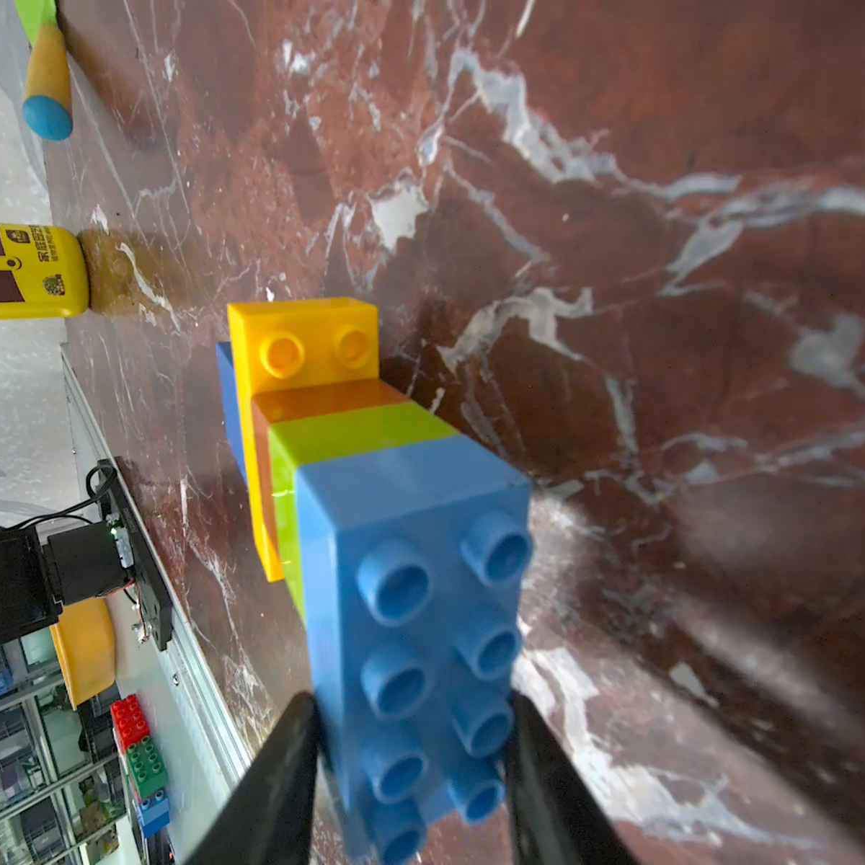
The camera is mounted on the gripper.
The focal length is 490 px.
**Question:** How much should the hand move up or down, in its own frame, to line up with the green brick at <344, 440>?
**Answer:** Up: 4.9 cm.

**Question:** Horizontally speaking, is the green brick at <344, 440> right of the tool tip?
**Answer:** No.

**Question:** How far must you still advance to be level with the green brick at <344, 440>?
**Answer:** 1.3 cm.

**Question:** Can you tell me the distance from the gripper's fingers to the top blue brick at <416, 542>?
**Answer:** 4.6 cm.

